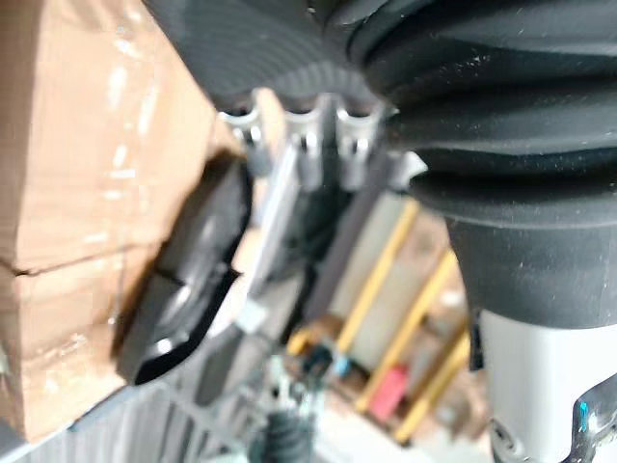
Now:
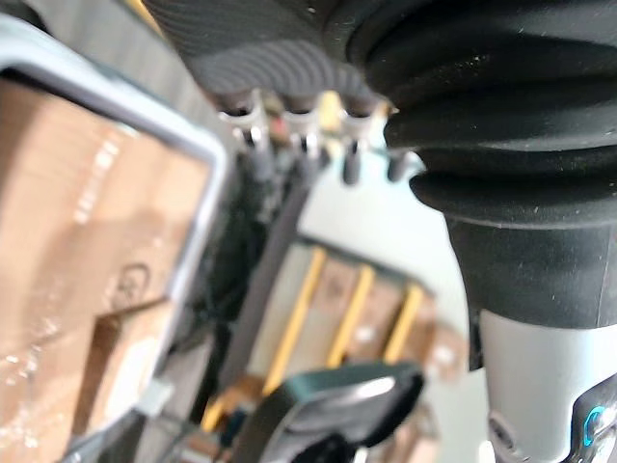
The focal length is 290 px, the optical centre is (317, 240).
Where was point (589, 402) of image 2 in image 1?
moved
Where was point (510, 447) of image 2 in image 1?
on the gripper
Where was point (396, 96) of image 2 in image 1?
on the gripper
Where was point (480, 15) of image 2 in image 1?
on the gripper
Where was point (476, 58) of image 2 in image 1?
on the gripper
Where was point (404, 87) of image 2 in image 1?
on the gripper
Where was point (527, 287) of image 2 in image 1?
on the gripper
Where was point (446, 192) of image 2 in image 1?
on the gripper
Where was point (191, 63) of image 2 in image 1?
on the gripper
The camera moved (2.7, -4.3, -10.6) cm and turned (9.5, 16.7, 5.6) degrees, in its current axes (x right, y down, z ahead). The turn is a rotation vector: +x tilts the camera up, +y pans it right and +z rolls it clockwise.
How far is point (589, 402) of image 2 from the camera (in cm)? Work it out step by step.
In image 1: it moved, so can't triangulate
Estimated depth ≈ 8.4 cm
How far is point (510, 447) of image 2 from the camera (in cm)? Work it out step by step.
In image 1: it moves with the camera, so can't triangulate
Estimated depth ≈ 11.1 cm
